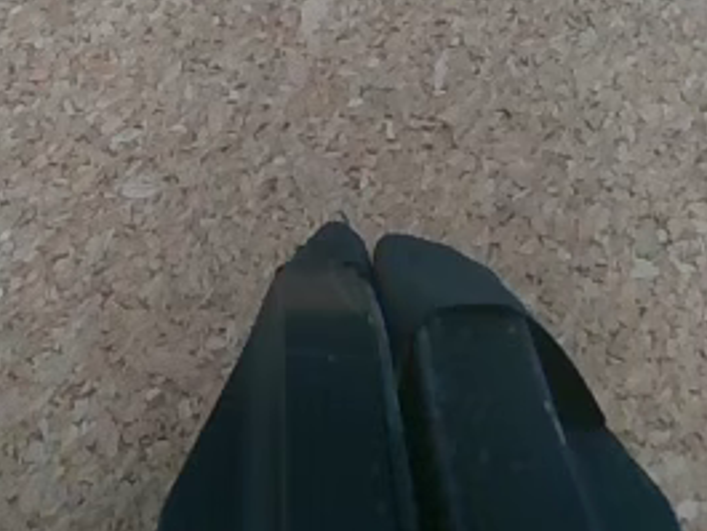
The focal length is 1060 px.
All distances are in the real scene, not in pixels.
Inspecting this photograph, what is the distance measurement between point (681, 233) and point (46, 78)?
0.072 meters

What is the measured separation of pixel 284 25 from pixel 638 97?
0.042 meters

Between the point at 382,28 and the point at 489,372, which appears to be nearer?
the point at 489,372

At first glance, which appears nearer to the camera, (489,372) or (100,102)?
(489,372)

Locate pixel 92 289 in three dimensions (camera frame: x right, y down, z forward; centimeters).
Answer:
(-2.6, 0.2, 10.4)

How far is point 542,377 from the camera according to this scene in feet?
0.251

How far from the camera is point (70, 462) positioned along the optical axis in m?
0.095

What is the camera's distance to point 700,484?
9.7 cm

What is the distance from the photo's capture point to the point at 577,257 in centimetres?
10.9

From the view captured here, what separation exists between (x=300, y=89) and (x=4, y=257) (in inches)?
1.48

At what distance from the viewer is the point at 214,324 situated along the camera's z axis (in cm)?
10.3

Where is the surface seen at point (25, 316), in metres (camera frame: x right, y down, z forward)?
(-0.032, 0.005, 0.102)

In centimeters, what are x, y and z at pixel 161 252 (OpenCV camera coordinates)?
(-2.0, -0.1, 10.7)

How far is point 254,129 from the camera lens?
4.53 inches

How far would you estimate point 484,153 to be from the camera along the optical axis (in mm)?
115

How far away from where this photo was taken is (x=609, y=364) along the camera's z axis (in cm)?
10.3

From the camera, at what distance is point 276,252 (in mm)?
107

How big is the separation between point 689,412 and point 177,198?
55mm

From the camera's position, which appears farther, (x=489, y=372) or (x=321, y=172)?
(x=321, y=172)

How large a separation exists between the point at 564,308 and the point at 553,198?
13mm
